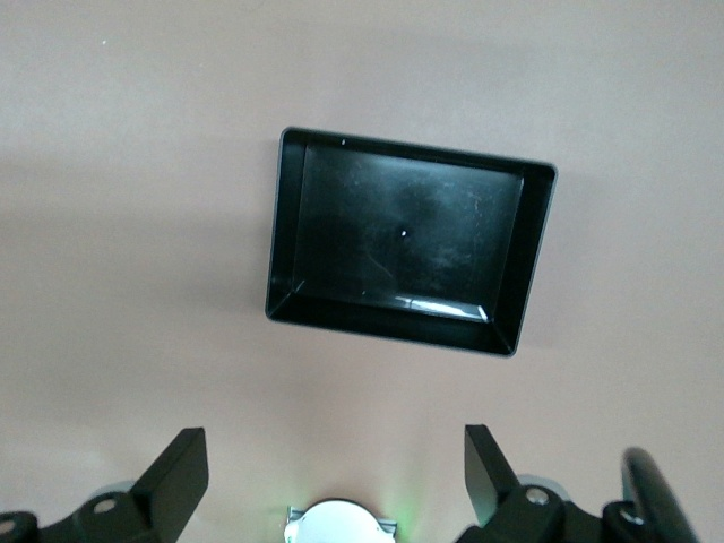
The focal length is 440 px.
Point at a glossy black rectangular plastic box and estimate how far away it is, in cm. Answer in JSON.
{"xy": [403, 242], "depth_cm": 63.9}
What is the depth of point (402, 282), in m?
0.652
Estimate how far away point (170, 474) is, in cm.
12.0
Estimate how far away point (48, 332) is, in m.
0.727
